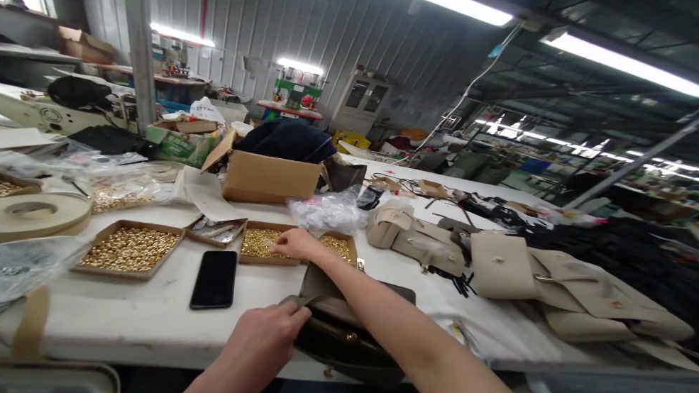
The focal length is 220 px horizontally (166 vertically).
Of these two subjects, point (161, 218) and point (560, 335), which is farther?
point (560, 335)

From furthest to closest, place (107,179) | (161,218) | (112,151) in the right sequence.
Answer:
(112,151) → (107,179) → (161,218)

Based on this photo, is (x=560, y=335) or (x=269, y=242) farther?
(x=560, y=335)

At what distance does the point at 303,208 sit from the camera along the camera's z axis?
2.431ft

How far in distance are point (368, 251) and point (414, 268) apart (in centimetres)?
16.0

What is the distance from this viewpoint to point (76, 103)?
0.643m

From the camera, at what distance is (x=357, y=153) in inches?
76.51

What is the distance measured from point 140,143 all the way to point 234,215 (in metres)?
0.576

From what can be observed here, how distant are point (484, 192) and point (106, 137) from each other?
2581mm

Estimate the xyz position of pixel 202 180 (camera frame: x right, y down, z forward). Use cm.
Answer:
(-53.6, -7.3, 72.1)

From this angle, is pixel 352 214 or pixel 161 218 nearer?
pixel 161 218

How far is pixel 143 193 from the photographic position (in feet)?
1.877

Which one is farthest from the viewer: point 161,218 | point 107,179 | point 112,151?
point 112,151

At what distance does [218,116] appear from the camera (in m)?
1.123

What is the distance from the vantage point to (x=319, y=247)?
48.1 cm

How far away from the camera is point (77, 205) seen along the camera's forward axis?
45.1cm

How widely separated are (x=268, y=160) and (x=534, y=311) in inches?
40.71

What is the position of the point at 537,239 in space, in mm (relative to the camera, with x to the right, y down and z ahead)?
(793, 240, 1197)

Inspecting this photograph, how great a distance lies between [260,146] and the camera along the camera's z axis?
0.703 meters

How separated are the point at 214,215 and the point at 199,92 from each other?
17.930 feet

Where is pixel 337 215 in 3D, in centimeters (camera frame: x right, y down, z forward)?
(-4.4, 7.9, 73.8)

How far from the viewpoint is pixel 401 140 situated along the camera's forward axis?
5.678m

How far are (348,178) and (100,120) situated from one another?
43.32 inches
